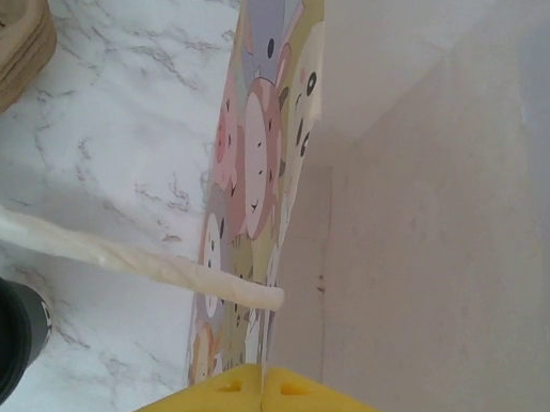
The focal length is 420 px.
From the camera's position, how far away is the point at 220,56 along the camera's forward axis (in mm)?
385

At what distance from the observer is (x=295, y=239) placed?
14.64 inches

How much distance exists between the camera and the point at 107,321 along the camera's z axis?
322mm

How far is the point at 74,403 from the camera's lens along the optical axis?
30.5 cm

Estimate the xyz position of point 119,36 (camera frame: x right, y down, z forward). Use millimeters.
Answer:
(-136, -147, 365)

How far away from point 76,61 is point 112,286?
0.192 meters

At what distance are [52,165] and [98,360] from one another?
6.27 inches

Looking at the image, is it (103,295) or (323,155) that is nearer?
(103,295)

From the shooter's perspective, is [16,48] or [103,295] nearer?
[16,48]

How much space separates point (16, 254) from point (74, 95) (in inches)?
5.42

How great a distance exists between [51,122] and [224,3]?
189mm

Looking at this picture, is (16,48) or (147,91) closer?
(16,48)

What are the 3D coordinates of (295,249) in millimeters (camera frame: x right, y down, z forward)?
(17, 38, 370)

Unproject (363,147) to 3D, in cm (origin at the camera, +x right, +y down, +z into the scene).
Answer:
(7.0, -4.6, 34.0)

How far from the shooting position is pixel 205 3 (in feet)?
1.282

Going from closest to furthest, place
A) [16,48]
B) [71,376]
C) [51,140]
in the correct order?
1. [16,48]
2. [71,376]
3. [51,140]

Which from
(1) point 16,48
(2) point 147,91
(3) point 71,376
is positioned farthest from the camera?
(2) point 147,91

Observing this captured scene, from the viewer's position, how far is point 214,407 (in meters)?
0.070

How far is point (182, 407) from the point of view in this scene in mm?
70

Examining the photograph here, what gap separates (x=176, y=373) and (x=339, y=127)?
23.3 centimetres

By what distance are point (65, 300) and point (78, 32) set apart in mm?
225

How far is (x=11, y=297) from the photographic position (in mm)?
213

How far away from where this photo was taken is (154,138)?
14.05 inches
